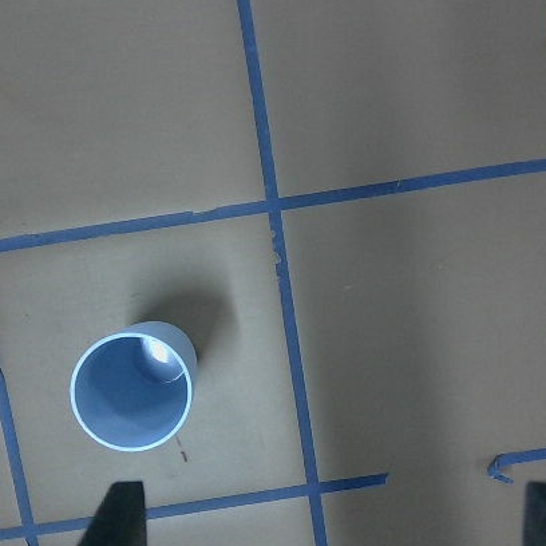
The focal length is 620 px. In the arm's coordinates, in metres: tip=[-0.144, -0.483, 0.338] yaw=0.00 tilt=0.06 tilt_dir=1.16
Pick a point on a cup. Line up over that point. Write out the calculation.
Cup: pixel (134, 378)
Going straight down, the gripper lands at: (291, 318)
Offset right in the image ≈ -0.128 m
Offset up in the image ≈ -0.045 m
Image right, in the arm's axes = (cos(yaw), sin(yaw)) = (cos(0.00), sin(0.00)) = (1.000, 0.000)
Image up, in the arm's axes = (-sin(yaw), cos(yaw)) = (0.000, 1.000)
Move = offset right × image right + offset up × image up = -0.128 × (1.000, 0.000) + (-0.045) × (0.000, 1.000) = (-0.128, -0.045) m
Goal = tip + move = (-0.144, -0.483) + (-0.128, -0.045) = (-0.272, -0.528) m
Distance to move = √((-0.128)² + (-0.045)²) = 0.136 m
Lined up to begin with (within 0.02 m)? 0.136 ≥ 0.02, so no
